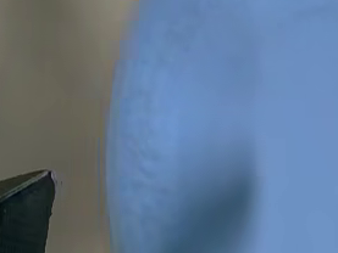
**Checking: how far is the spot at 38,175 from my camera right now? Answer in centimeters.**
~9.4 centimeters

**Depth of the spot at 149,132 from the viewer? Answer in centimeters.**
~12.0 centimeters

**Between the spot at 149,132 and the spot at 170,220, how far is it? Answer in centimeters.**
~2.3 centimeters

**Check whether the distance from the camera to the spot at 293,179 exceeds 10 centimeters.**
Yes

